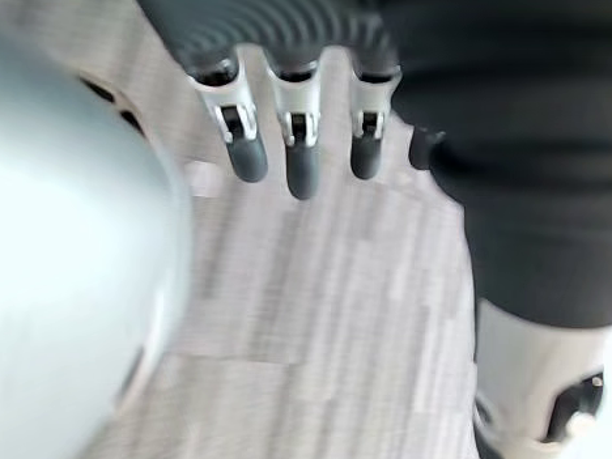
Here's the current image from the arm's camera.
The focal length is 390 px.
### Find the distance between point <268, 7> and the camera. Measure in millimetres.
74 mm.

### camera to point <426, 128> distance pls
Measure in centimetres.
6.5 cm.

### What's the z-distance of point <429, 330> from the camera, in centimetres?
86.7 cm.

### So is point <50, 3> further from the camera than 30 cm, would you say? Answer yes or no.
Yes.

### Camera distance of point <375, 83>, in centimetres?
14.5 cm.

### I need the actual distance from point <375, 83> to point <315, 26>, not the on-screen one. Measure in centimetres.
7.5 cm.

